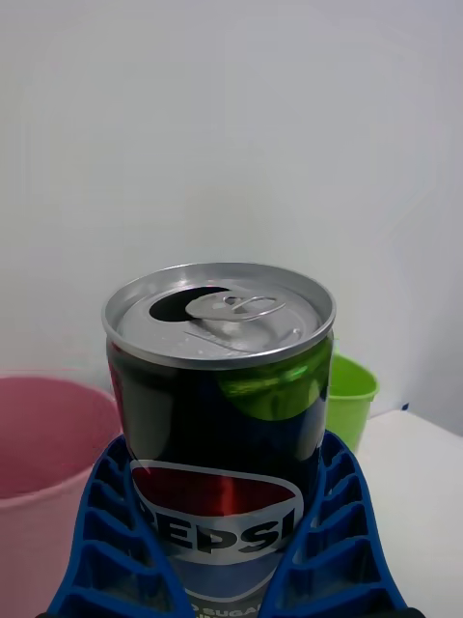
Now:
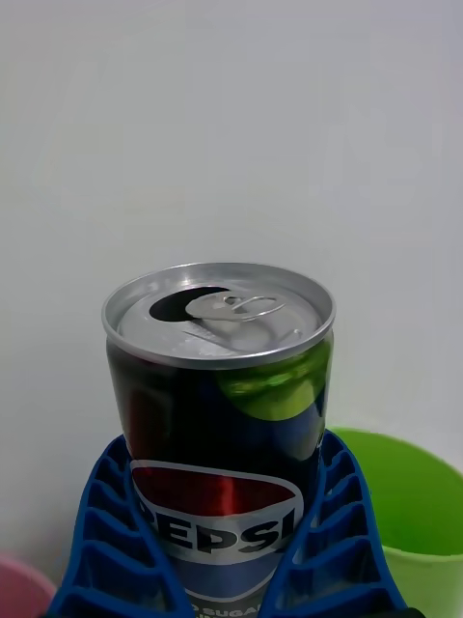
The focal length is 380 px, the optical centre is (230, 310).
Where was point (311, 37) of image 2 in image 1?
[274, 57]
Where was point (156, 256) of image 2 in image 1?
[165, 199]
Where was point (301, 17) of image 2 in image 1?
[268, 44]
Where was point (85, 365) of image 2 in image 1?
[116, 267]
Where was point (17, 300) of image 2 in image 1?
[79, 217]
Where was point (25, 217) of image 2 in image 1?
[88, 164]
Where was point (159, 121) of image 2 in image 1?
[172, 109]
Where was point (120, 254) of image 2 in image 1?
[142, 195]
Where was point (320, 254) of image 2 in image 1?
[277, 211]
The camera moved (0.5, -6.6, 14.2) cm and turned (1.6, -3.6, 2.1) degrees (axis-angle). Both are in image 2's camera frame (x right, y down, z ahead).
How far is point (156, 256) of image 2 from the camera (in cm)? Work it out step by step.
Match in image 1: (165, 199)
Lens distortion: small
Corrected for the turn = (165, 199) rotated by (-1.6, 3.6, -2.1) degrees = (186, 213)
Disparity in y = 213 - 256 = -43 px
Pixels from centre = 213 - 310 = -97 px
Depth = (focal length × move down - pixels from centre × move ahead) / disparity = (380 × (-6.6) - (-97) × 14.2) / (-43) = (-2508 - (-1377.4)) / (-43) = -1130.6 / (-43) = 26.3 cm
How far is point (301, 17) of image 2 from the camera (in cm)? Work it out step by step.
Match in image 1: (268, 44)
Lens distortion: small
Corrected for the turn = (268, 44) rotated by (-1.6, 3.6, -2.1) degrees = (282, 56)
Disparity in y = 56 - 17 = 39 px
Pixels from centre = 56 - 310 = -254 px
Depth = (focal length × move down - pixels from centre × move ahead) / disparity = (380 × (-6.6) - (-254) × 14.2) / 39 = (-2508 - (-3606.8)) / 39 = 1098.8 / 39 = 28.2 cm
